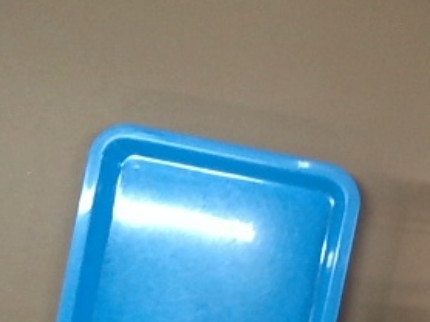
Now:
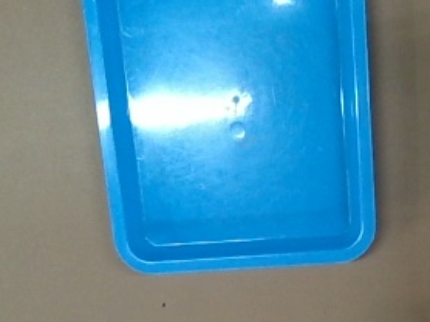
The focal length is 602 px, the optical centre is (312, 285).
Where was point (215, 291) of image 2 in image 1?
out of view
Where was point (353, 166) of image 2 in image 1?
out of view
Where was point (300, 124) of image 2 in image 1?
out of view
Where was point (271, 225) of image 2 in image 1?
out of view
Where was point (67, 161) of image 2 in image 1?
out of view
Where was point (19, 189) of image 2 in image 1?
out of view
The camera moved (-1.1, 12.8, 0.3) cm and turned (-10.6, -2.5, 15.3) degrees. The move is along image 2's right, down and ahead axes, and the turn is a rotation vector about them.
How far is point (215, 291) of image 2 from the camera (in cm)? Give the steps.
Same point in image 1: out of view, so can't triangulate
Estimated depth ≈ 64.4 cm
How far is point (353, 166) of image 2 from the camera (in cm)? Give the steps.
Same point in image 1: out of view, so can't triangulate
Estimated depth ≈ 59.8 cm
